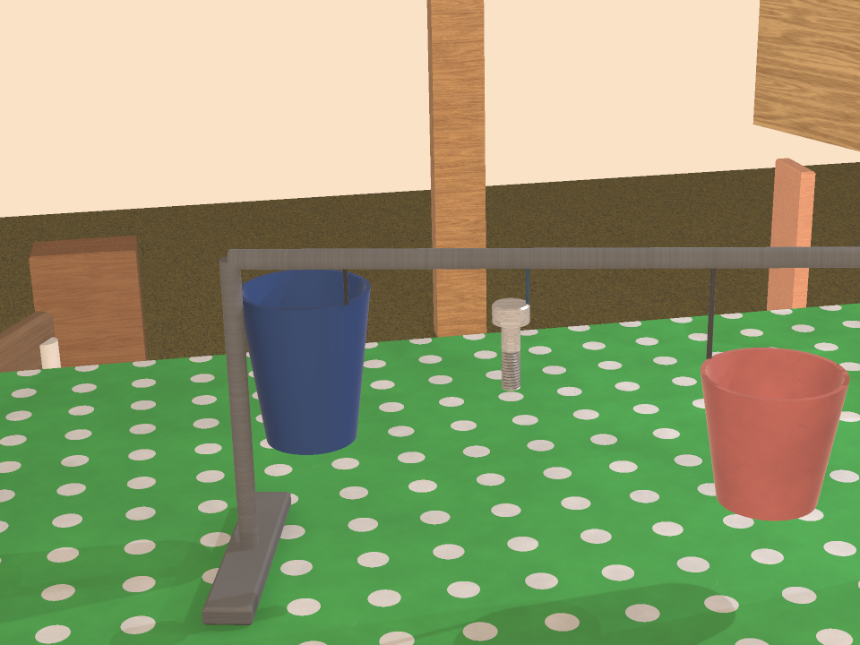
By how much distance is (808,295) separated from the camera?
14.121 ft

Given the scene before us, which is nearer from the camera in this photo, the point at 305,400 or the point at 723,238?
the point at 305,400

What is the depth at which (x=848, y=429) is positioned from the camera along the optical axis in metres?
1.12

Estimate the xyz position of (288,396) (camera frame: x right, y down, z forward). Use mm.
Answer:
(-88, 46, 900)

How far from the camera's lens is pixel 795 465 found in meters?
0.84

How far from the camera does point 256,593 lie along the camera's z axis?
886 mm

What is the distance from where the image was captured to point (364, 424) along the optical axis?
115.3 cm

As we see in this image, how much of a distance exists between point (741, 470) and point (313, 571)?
0.28 m

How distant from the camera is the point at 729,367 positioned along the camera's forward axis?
0.89m

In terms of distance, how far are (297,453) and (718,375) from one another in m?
0.27

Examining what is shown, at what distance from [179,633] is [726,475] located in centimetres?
33.9

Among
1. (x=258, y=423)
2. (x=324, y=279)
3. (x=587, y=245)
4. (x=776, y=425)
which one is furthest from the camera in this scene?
(x=587, y=245)

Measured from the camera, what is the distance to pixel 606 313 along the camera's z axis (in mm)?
4183

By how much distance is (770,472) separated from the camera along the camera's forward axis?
839 millimetres

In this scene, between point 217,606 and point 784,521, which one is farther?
point 784,521

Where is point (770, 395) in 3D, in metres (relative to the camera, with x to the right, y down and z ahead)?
(0.211, 0.045, 0.897)

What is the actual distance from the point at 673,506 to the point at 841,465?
0.15m
